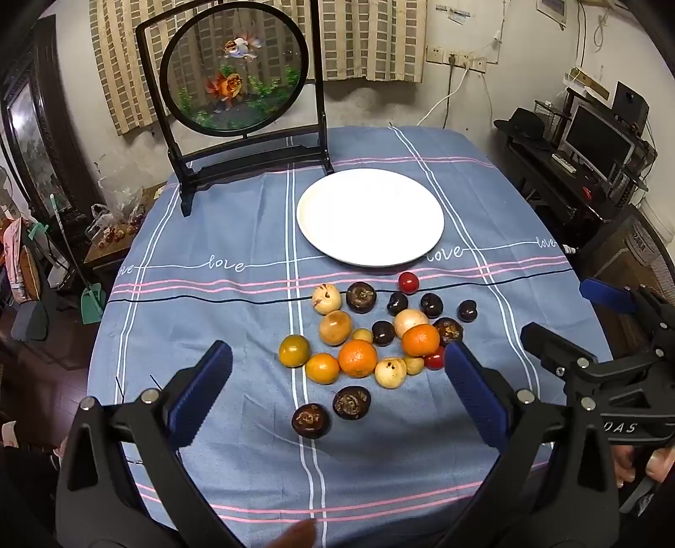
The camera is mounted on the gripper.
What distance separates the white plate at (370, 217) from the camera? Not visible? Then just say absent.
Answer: 46.6 cm
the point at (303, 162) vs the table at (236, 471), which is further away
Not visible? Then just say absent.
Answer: the point at (303, 162)
